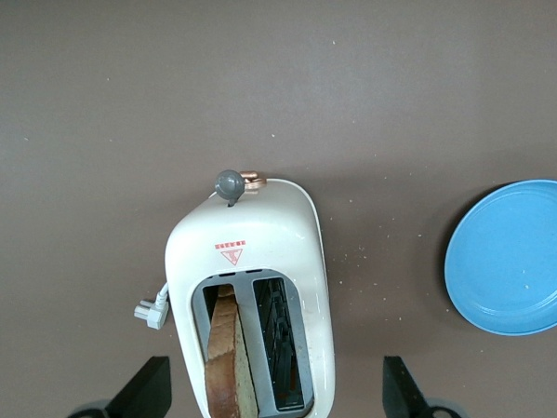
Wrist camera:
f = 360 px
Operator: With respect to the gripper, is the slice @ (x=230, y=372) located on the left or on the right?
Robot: left
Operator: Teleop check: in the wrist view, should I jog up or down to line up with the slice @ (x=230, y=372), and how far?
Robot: down: 1.7 inches
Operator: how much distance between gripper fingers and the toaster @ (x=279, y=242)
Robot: 5.0 inches
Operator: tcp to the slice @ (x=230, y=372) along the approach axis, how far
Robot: 2.9 inches
